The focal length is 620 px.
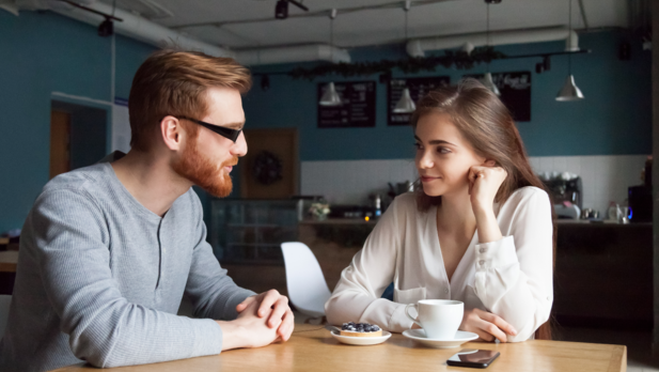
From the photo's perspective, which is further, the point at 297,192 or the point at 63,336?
the point at 297,192

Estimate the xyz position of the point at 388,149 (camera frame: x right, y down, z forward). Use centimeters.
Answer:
(80, -50, 839)

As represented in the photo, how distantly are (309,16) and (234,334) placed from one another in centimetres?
641

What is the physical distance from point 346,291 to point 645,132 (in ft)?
22.1

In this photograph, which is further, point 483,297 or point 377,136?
point 377,136

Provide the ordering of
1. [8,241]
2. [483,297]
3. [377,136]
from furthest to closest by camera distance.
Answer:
1. [377,136]
2. [8,241]
3. [483,297]

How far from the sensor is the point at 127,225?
137 cm

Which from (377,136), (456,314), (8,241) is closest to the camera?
(456,314)

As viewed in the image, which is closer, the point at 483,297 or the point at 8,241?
the point at 483,297

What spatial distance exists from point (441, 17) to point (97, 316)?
6681mm

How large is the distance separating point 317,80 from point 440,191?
715 cm

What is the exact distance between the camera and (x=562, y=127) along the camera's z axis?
759 cm

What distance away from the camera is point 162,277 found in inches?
57.3

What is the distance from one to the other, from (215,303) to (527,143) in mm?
6911

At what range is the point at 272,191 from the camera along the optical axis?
8.95m

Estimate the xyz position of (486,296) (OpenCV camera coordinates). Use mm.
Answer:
(374, 263, 1474)

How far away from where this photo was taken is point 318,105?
8678mm

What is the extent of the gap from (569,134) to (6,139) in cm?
627

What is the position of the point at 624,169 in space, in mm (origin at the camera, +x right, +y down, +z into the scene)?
(3486, -195, 7350)

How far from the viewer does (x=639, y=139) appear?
24.0 feet

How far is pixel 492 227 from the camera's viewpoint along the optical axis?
1.54 metres

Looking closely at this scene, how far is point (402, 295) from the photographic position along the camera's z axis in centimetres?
178

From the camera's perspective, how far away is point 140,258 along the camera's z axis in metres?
1.40
